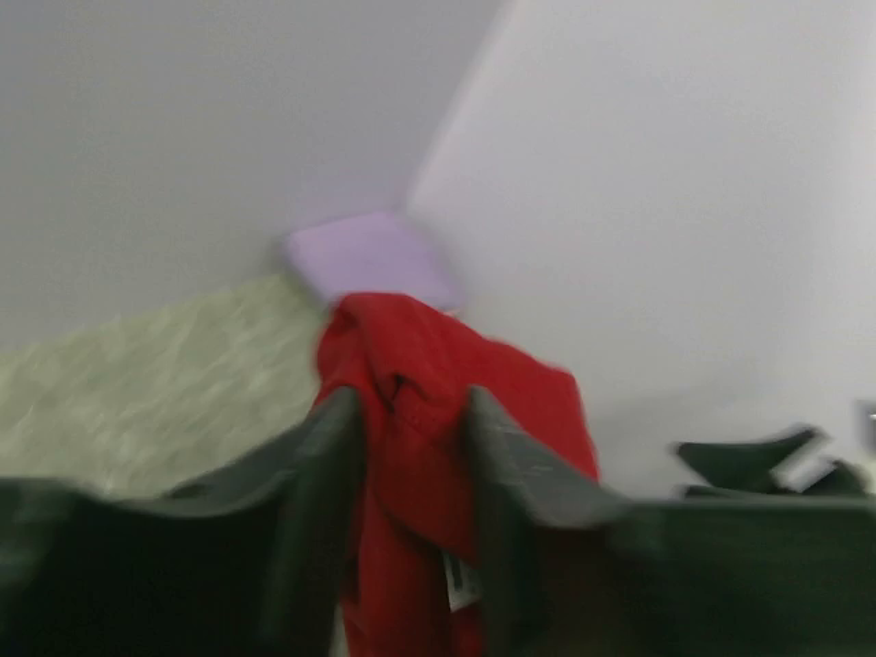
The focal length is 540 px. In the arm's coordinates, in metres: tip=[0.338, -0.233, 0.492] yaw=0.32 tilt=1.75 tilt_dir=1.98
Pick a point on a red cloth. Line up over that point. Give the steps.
Red cloth: at (412, 362)
Where the gripper would land: (414, 395)
Offset right in the picture ≈ -0.007 m
Offset up in the picture ≈ -0.004 m
Picture right, in the arm's axes = (cos(yaw), sin(yaw)) = (cos(0.32), sin(0.32)) = (0.949, 0.315)
Picture up, in the arm's axes = (-sin(yaw), cos(yaw)) = (-0.315, 0.949)
Move = offset right × picture right + offset up × picture up = -0.007 × (0.949, 0.315) + (-0.004) × (-0.315, 0.949) = (-0.005, -0.006) m
Target = tip + move = (0.338, -0.233) + (-0.005, -0.006) = (0.333, -0.239) m
Length of the move = √((-0.005)² + (-0.006)²) = 0.008 m
Already lined up (within 0.02 m)? 0.008 < 0.02, so yes
